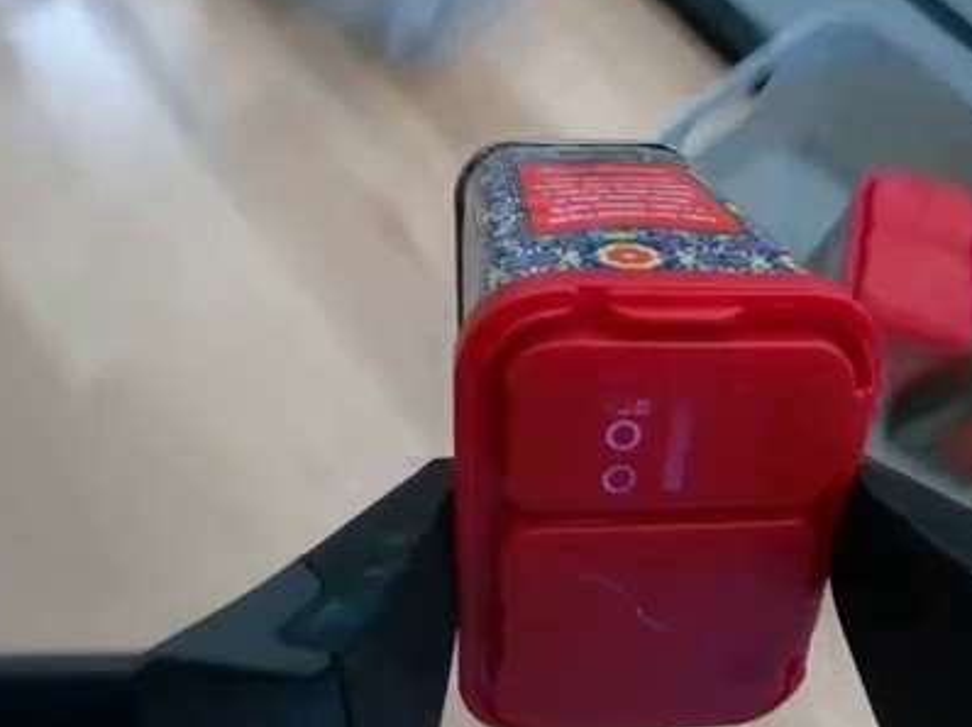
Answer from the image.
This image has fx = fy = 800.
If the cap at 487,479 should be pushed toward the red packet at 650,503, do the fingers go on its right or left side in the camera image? left
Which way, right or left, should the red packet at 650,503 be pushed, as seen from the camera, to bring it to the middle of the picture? left
